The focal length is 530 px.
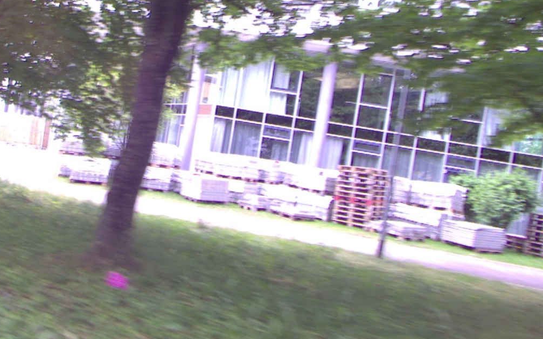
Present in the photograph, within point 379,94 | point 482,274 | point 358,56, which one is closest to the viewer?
point 358,56

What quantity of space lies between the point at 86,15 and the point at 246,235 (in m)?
5.04

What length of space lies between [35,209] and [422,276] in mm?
6618

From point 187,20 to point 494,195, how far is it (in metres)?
12.4

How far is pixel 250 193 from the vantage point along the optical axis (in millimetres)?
17737

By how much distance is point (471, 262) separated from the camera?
42.3 feet

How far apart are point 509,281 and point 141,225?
23.3 ft

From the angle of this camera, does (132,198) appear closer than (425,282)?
Yes

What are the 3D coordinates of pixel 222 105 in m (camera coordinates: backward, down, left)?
(-22.80, -2.67, 2.14)

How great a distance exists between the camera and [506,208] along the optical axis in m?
15.2

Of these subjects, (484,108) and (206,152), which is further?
(206,152)

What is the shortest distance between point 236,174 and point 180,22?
12.7 m

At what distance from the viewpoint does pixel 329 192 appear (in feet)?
54.7

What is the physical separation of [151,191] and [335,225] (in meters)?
5.96

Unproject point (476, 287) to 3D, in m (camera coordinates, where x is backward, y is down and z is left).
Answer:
(-9.64, 1.88, -3.35)

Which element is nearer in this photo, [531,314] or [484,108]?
[531,314]

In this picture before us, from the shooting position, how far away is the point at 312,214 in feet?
54.9

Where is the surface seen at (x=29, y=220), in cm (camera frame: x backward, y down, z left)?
(-748, 74, 359)

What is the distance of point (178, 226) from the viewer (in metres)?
9.88

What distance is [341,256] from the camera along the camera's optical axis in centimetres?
1021

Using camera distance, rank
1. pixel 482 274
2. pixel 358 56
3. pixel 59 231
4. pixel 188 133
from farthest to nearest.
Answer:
pixel 188 133, pixel 482 274, pixel 358 56, pixel 59 231

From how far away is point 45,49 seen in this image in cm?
560

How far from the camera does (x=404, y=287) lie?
7.73 meters
